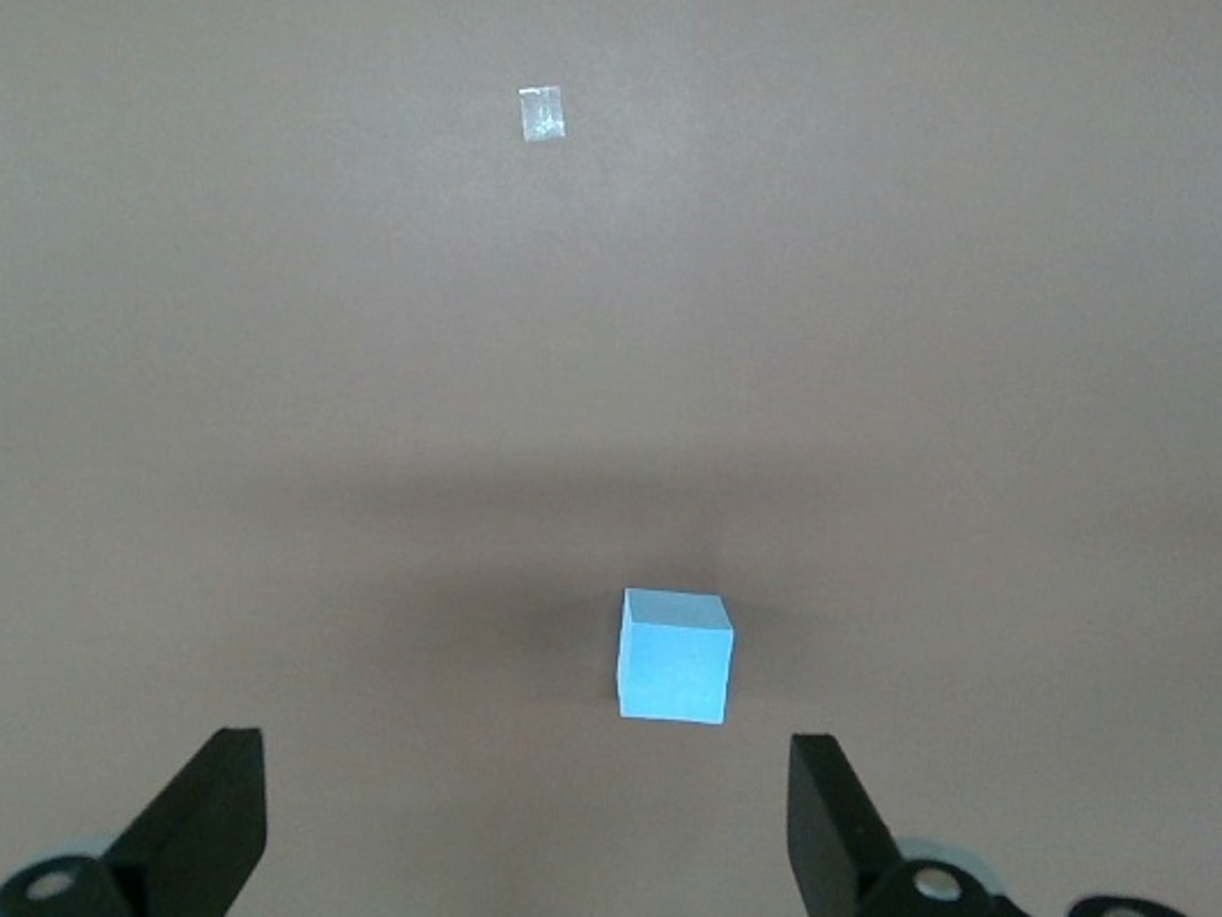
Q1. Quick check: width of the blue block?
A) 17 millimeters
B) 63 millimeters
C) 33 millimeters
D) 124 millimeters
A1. B) 63 millimeters

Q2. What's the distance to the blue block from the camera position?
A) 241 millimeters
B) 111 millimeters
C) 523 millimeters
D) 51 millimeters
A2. C) 523 millimeters

